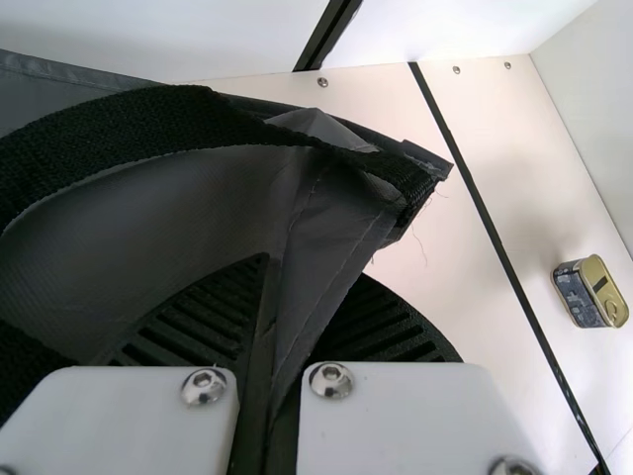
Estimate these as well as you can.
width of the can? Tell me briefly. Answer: 0.070 m wide.
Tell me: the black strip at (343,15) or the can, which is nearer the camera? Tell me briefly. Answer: The black strip is closer.
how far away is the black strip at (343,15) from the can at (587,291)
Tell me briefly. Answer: Roughly 0.479 m.
